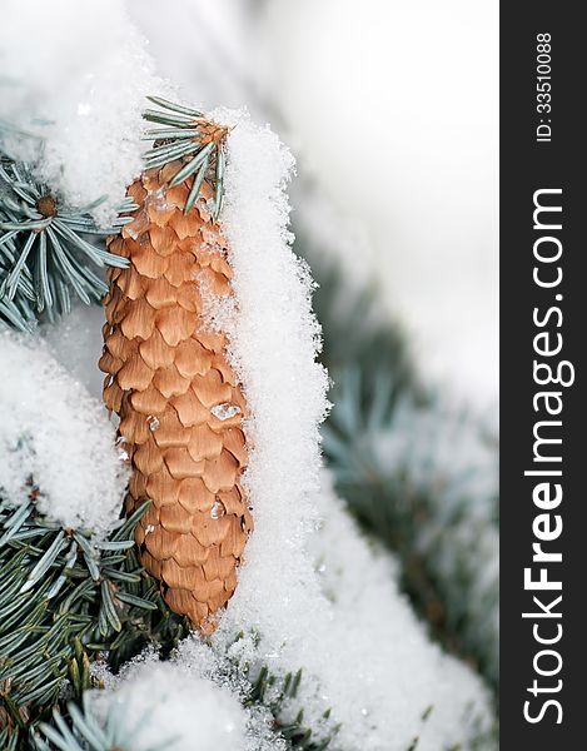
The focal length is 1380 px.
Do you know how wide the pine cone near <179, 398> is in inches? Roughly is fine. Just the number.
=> 1
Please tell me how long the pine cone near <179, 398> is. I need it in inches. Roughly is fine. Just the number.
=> 4
